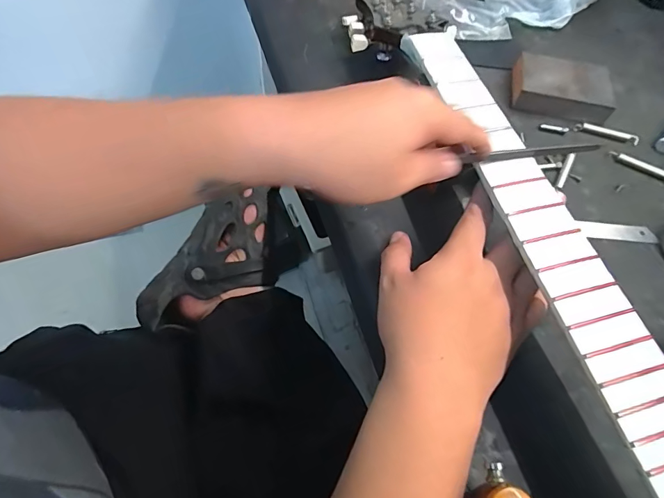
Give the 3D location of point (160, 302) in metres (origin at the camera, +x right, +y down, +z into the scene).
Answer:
(-0.203, 0.063, 0.479)

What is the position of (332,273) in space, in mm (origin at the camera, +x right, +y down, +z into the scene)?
(2, 71, 1157)

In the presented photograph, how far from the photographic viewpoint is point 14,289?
100.0 centimetres

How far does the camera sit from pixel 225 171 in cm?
24.1

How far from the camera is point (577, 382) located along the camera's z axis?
0.305 meters

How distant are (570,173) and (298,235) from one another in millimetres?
740

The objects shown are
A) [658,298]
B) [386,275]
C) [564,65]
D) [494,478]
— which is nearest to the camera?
[494,478]

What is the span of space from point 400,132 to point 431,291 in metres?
0.114

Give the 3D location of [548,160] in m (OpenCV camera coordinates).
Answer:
(0.221, -0.090, 0.413)

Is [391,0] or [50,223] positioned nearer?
[50,223]

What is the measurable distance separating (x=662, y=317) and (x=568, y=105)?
0.235m

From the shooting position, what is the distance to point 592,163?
0.425 metres

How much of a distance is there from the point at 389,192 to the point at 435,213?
0.538 feet

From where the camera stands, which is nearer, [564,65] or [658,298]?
[658,298]

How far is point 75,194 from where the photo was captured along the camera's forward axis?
10.07 inches

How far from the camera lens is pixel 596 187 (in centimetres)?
40.8

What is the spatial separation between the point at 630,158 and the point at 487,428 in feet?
1.075

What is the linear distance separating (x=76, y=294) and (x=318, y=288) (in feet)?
2.079

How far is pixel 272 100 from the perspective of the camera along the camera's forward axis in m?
0.249

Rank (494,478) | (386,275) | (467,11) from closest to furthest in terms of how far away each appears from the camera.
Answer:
(494,478), (386,275), (467,11)

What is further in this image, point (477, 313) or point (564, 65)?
point (564, 65)

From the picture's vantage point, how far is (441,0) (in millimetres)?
516

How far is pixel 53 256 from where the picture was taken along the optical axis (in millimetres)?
1036
